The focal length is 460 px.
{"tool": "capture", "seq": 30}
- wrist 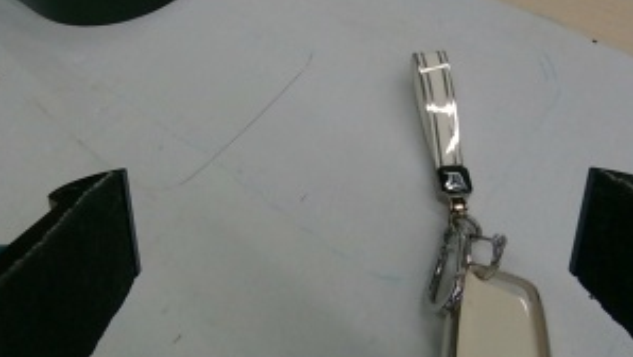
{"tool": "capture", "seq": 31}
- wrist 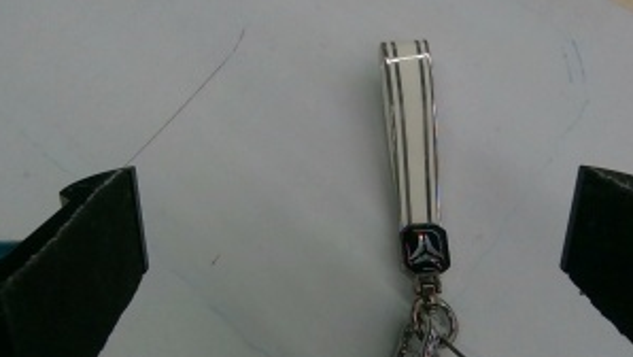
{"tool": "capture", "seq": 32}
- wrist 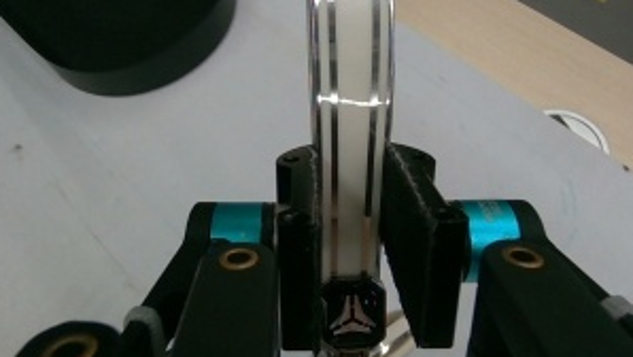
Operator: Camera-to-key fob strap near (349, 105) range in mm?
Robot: 94 mm
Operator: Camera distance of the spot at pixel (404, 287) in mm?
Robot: 90 mm
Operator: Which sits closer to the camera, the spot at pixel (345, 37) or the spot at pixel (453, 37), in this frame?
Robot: the spot at pixel (345, 37)
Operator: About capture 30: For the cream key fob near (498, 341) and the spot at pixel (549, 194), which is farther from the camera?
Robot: the spot at pixel (549, 194)
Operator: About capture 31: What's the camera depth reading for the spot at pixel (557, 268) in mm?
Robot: 165 mm
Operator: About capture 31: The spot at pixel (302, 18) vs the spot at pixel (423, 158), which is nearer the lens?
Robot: the spot at pixel (423, 158)
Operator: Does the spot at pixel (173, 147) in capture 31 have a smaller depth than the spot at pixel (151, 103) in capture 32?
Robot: yes
